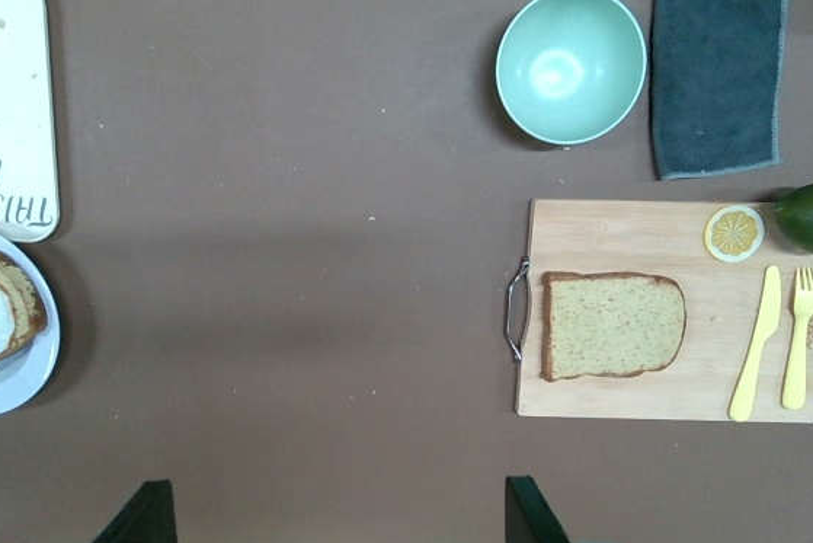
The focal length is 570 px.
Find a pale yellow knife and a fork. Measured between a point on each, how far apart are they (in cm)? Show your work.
Pale yellow knife: pixel (771, 300), depth ≈ 58.3 cm
Fork: pixel (806, 300), depth ≈ 57.5 cm
Difference across the image ≈ 3.1 cm
Depth difference = 58.3 - 57.5 = 0.8 cm
Straight-line distance = √(difference across the image² + depth difference²) = √(3.1² + 0.8²) = 3.2 cm
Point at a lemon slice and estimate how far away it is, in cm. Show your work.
Pixel: (735, 227)
Opposite edges: (704, 233), (762, 233)
Size in pixels = 762 - 704 = 58 px
Physical size ≈ 5.8 cm
Depth = focal length · physical size / size in pixels = 570 · 5.8 / 58 = 57.0 cm
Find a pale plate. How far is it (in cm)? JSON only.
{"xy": [15, 380], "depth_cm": 60.5}
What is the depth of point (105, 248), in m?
0.600
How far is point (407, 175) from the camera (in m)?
0.576
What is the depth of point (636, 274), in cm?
58.2
